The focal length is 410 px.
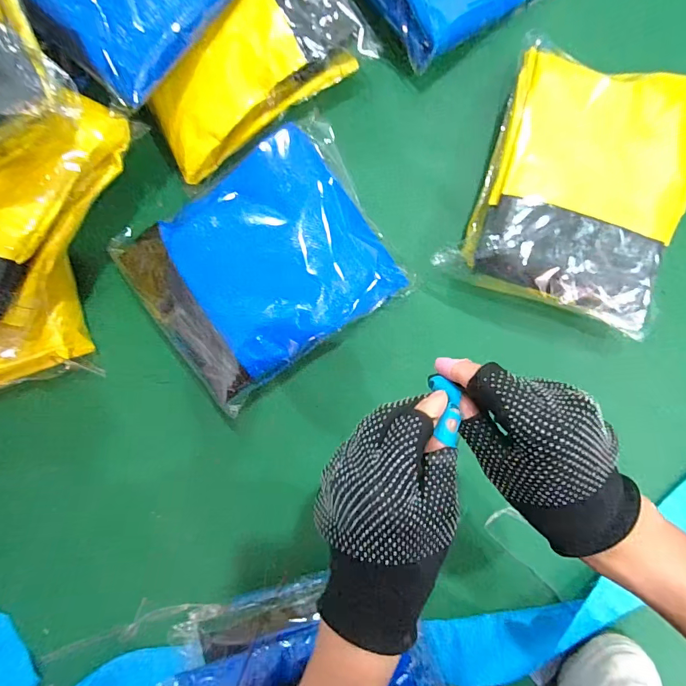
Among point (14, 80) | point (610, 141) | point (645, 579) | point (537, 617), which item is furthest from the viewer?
point (537, 617)

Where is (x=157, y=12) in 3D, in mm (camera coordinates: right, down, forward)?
(-173, -308, 380)

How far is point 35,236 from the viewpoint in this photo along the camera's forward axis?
1.321ft

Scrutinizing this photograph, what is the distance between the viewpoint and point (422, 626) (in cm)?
47.9

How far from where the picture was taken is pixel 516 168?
15.92 inches

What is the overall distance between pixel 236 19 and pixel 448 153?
26.8cm

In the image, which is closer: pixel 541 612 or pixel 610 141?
pixel 610 141

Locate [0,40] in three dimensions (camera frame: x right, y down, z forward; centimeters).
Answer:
(-25.6, -22.6, 30.4)

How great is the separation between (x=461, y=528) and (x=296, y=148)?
0.48 metres

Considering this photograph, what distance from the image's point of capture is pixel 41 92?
323 mm

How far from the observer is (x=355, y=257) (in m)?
0.43

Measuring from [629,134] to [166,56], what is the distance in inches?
17.79

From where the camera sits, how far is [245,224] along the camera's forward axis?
43.2 centimetres

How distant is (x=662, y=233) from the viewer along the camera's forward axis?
1.298ft

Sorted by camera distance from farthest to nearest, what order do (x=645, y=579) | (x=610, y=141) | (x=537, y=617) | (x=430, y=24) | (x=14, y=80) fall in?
1. (x=537, y=617)
2. (x=430, y=24)
3. (x=610, y=141)
4. (x=14, y=80)
5. (x=645, y=579)

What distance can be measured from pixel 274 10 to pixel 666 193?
42.3cm

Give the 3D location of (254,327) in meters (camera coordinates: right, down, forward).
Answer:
(-0.092, -0.017, 0.425)

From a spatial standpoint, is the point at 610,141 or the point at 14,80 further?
the point at 610,141

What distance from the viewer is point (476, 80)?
19.25 inches

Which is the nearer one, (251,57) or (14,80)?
(14,80)

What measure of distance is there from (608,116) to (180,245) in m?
0.44

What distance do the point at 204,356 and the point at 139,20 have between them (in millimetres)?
318

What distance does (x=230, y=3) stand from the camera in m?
0.40
